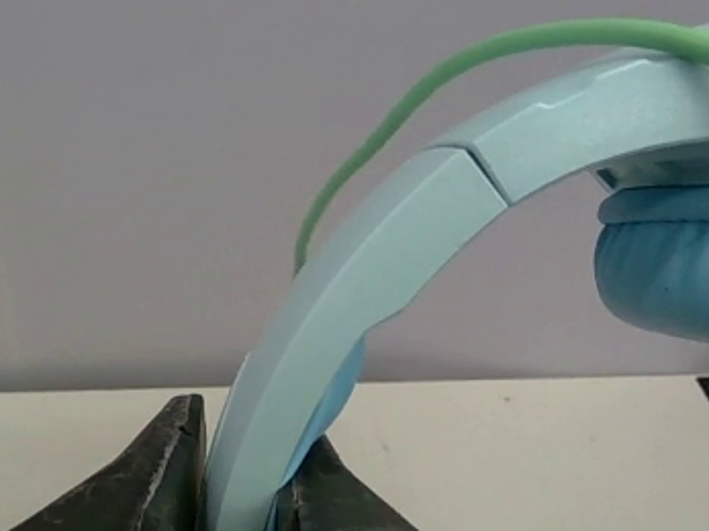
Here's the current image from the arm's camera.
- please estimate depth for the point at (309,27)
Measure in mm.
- approximately 462 millimeters
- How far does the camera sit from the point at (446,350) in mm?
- approximately 713 millimeters
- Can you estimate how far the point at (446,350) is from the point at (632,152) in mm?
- approximately 617 millimeters
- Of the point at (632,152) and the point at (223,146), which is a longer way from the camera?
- the point at (223,146)
